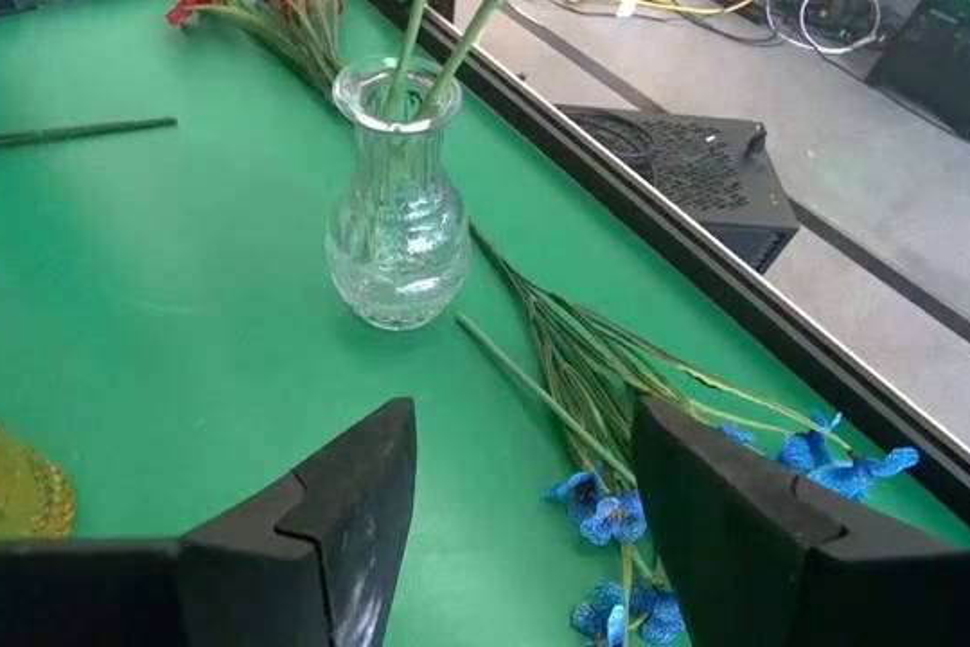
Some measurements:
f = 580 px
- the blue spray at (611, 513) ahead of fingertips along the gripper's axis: 11.2cm
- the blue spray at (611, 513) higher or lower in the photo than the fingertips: lower
